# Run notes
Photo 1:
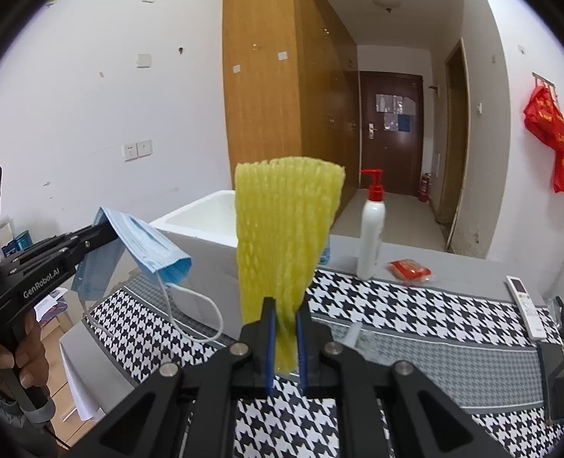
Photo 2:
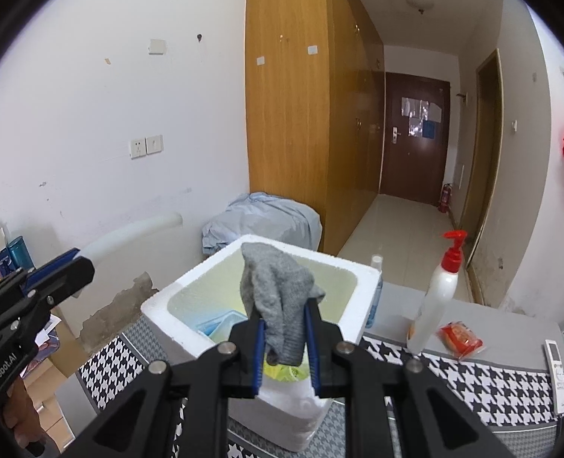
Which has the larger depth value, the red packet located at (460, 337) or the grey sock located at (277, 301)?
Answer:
the red packet
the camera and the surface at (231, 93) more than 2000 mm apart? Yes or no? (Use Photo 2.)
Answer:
no
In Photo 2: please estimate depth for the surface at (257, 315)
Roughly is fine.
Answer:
95 mm
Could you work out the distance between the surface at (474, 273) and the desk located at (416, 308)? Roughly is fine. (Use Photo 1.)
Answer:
218 mm
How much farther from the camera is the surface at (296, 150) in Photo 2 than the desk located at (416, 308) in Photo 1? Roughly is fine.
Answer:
1052 mm
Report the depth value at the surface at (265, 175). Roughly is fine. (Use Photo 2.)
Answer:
1566 mm
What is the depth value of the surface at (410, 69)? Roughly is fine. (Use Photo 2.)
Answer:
2480 mm
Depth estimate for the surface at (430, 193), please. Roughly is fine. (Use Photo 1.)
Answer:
2947 mm
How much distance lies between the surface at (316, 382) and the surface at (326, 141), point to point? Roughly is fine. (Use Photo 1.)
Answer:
2001 mm
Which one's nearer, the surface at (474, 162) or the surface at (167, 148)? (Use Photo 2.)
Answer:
the surface at (167, 148)
